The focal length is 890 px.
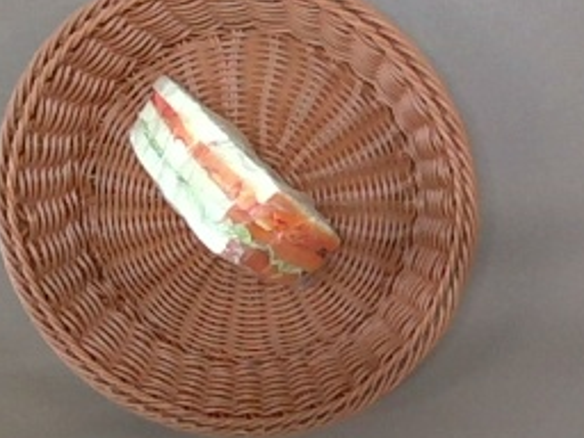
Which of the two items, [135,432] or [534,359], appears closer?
[534,359]

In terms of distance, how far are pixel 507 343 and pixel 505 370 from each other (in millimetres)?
20

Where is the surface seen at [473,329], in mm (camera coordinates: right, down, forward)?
(127, 77, 604)

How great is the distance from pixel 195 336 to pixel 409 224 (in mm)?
165

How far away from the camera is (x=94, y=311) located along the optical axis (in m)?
0.600

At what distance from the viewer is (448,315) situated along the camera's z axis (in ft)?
1.788

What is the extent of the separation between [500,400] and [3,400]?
1.161 feet

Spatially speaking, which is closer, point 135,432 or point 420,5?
point 420,5

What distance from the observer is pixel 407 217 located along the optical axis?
0.578 m

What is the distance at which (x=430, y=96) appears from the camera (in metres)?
0.524

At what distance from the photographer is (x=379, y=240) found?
0.585 m

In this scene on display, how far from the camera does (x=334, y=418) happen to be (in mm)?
563

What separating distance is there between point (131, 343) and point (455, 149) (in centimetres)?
25.0

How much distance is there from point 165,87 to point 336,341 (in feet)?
0.646

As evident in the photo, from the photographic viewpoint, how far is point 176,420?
0.574 m

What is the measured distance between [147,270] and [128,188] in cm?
5.6

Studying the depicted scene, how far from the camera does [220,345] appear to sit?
1.999 feet

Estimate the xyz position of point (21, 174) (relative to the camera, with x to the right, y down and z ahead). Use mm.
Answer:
(-162, -26, 567)

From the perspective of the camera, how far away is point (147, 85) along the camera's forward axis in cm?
58.4

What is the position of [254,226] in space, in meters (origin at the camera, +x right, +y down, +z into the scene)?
(-0.018, 0.005, 0.468)
